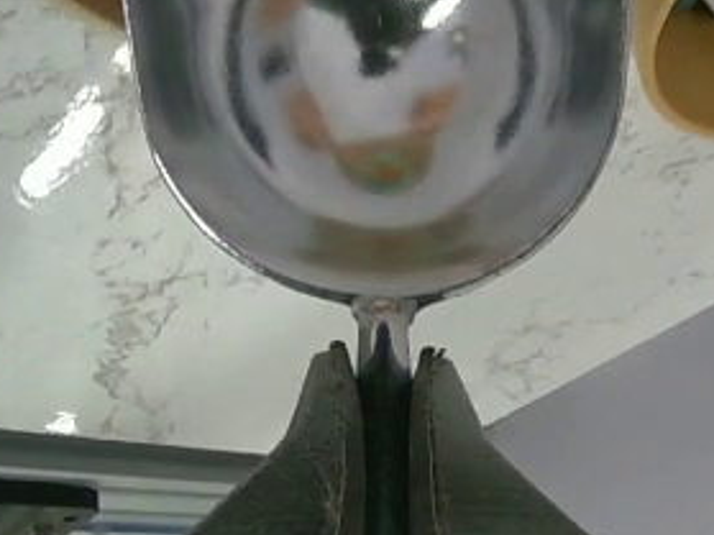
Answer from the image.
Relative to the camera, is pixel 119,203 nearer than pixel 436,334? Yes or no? Yes.
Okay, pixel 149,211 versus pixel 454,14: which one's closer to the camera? Pixel 454,14.
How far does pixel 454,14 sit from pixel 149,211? 0.159 m.
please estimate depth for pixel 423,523 0.087 m.
